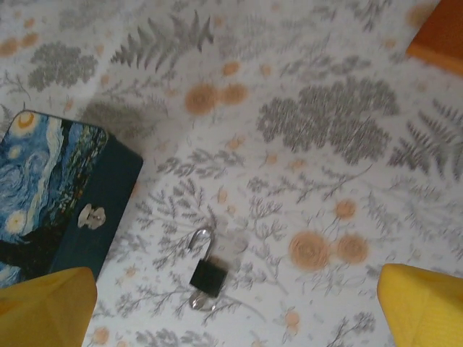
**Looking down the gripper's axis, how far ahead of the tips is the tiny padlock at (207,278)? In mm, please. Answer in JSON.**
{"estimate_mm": 142}

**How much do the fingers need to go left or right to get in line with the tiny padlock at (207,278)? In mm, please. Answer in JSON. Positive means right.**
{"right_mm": -26}

